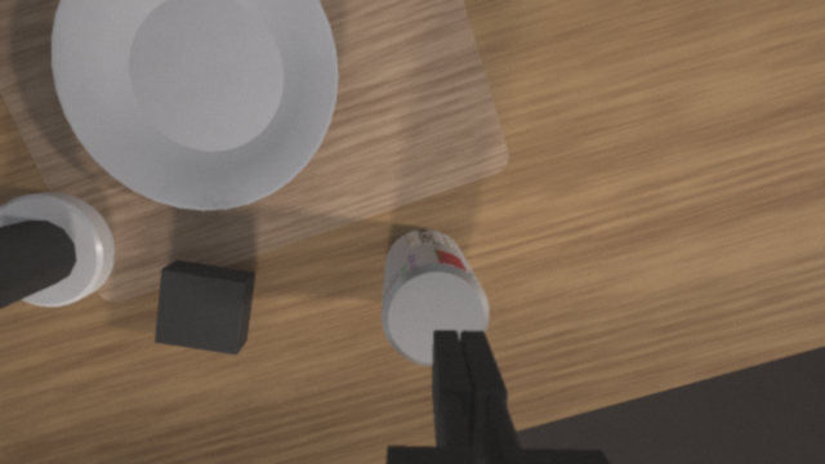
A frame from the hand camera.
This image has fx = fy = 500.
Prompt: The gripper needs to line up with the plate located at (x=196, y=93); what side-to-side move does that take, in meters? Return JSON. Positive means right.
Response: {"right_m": -0.180}

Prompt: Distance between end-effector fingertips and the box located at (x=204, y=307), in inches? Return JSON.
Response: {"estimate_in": 11.6}

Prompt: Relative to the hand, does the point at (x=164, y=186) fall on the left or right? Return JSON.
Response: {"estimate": "left"}

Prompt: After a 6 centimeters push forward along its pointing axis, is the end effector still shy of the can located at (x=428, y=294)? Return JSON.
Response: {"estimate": true}

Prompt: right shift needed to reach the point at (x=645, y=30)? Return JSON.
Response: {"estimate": true}

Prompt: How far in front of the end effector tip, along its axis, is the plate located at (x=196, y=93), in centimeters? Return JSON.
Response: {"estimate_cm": 25.0}

